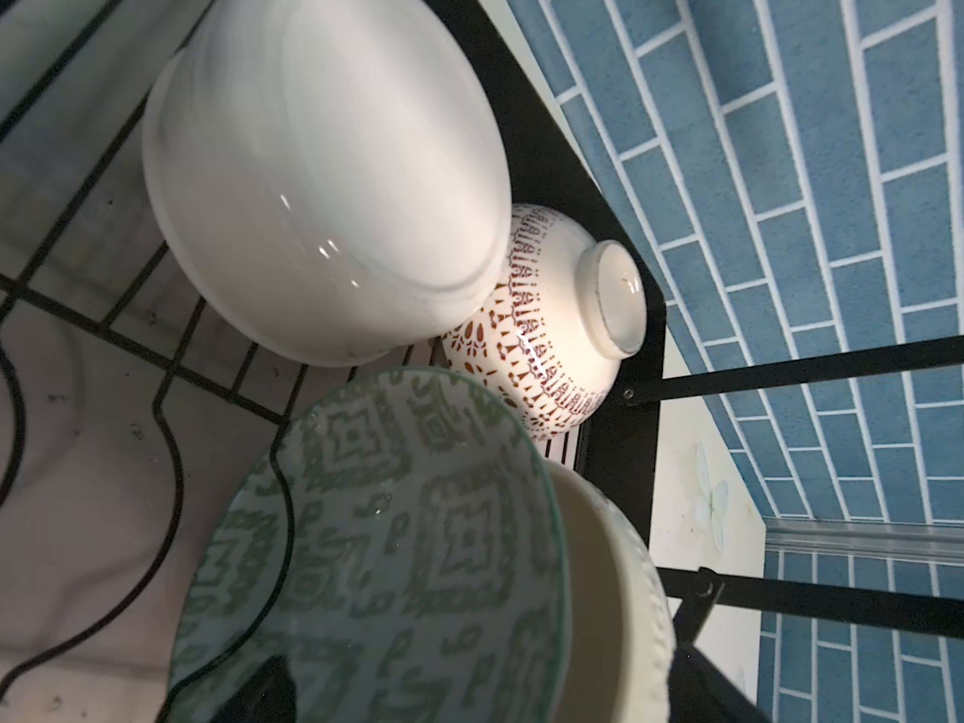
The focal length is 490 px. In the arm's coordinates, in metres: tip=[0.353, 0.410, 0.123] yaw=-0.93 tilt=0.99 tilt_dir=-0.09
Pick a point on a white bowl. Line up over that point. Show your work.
White bowl: at (327, 164)
Going straight down, the gripper lands at: (279, 612)
Offset right in the image ≈ -0.021 m, ignoring height (the point only appears right of the landing spot because of the viewpoint)
Offset up in the image ≈ 0.107 m
Image right, in the arm's axes = (cos(yaw), sin(yaw)) = (cos(-0.93), sin(-0.93)) = (0.598, -0.802)
Image up, in the arm's axes = (-sin(yaw), cos(yaw)) = (0.802, 0.598)
Move = offset right × image right + offset up × image up = -0.021 × (0.598, -0.802) + 0.107 × (0.802, 0.598) = (0.073, 0.081) m
New position = tip + move = (0.353, 0.410) + (0.073, 0.081) = (0.426, 0.491) m
Distance to move = √(0.073² + 0.081²) = 0.109 m
Lined up before moving (within 0.02 m)? 0.109 ≥ 0.02, so no
